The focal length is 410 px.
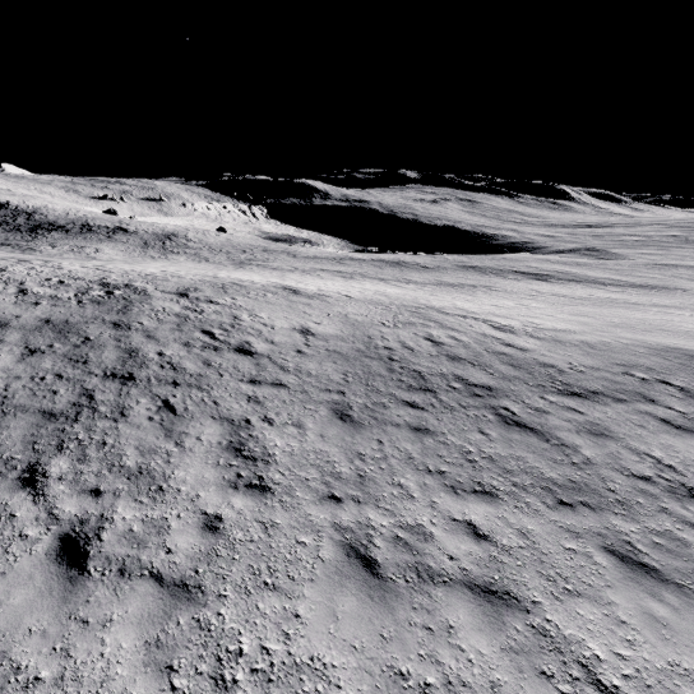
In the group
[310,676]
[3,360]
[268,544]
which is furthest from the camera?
[3,360]

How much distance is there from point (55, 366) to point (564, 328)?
20.2m

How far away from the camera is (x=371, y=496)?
24.4ft

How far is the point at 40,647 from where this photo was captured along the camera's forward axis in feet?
15.0

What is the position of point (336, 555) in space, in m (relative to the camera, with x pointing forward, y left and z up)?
(6.14, 0.18, -3.03)

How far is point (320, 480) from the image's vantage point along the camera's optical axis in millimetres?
7720

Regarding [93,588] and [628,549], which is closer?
[93,588]

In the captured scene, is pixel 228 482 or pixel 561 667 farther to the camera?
pixel 228 482

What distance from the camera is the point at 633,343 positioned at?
56.9ft

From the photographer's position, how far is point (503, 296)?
3362 cm

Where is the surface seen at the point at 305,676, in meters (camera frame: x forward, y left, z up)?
(4.58, 0.46, -3.54)

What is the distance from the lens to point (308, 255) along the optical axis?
58.5m

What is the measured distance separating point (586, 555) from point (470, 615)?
2355 millimetres

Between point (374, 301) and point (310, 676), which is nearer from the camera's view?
point (310, 676)

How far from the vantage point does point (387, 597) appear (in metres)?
5.57

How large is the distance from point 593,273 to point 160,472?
60.1 meters

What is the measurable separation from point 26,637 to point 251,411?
5616 mm

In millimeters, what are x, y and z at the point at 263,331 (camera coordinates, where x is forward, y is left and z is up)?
(15287, 3200, 635)

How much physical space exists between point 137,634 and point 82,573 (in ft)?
4.38

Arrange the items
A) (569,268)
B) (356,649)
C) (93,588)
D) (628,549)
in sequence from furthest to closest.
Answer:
1. (569,268)
2. (628,549)
3. (93,588)
4. (356,649)

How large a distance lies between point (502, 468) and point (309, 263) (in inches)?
1795

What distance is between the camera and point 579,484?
823cm

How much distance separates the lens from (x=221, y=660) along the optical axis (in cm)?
464
